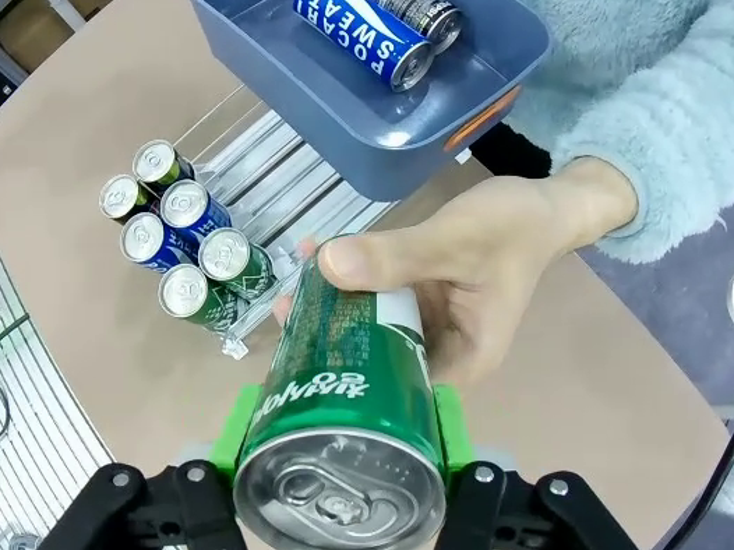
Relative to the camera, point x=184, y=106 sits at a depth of 66.6 cm.
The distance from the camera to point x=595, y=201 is 24.4 cm.
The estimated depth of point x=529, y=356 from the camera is 54.7 cm.
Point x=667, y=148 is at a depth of 25.6 cm.
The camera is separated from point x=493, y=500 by 9.5 cm.
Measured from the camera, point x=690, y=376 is 135.9 cm away.
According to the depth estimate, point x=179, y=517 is 9.4 cm from the camera.
